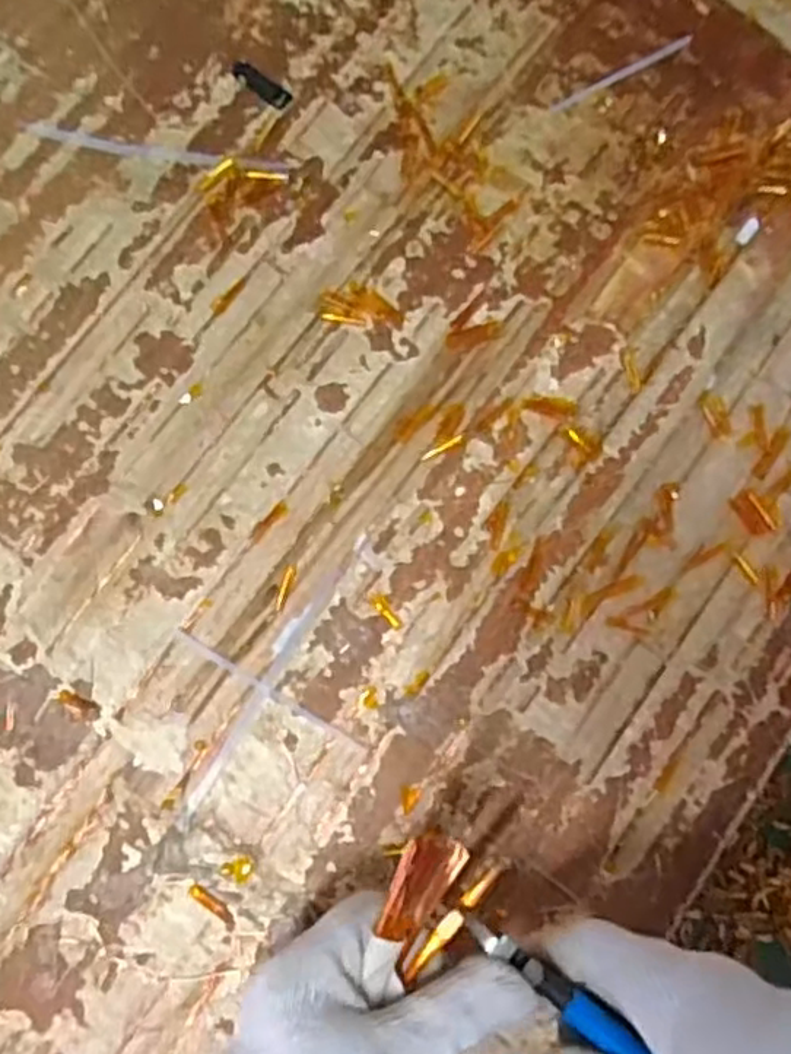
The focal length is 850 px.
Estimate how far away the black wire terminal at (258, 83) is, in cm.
48.0
